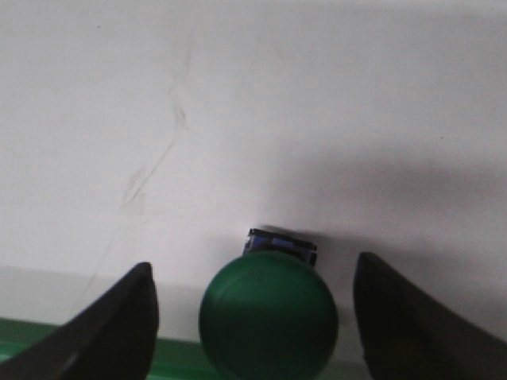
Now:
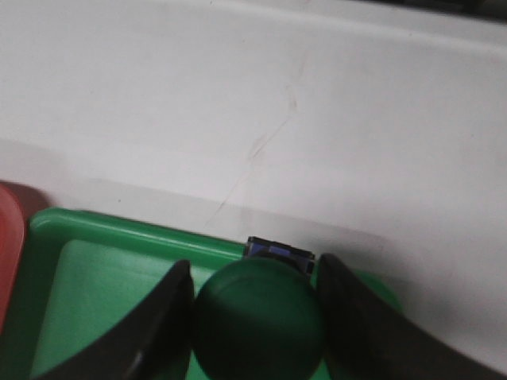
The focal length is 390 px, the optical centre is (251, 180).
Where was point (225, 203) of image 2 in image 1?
[96, 276]
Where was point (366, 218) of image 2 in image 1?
hidden
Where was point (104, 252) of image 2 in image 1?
out of view
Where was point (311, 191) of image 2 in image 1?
[219, 245]
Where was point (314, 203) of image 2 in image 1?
[225, 262]
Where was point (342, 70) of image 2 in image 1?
[247, 56]
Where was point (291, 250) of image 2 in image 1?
on the gripper
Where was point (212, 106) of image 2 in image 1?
[63, 131]
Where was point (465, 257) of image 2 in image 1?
hidden
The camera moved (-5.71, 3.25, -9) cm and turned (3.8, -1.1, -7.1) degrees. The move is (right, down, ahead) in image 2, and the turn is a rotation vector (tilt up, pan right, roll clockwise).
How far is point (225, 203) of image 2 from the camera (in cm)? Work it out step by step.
In image 1: (96, 276)
Lens distortion: small
Corrected for the turn = (96, 276) rotated by (-3.8, 1.1, 7.1) degrees = (90, 283)
Disparity in x = 90 - 225 = -135 px
Pixels from centre = 90 - 251 = -161 px
Depth = (focal length * move right - pixels from centre * move ahead) / disparity = (390 * (-5.71) - (-161) * (-9)) / (-135) = (-2226.9 - 1449) / (-135) = -3675.9 / (-135) = 27.2 cm
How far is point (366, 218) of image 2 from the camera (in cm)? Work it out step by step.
In image 1: hidden, so can't triangulate
Depth by eye: about 26.5 cm
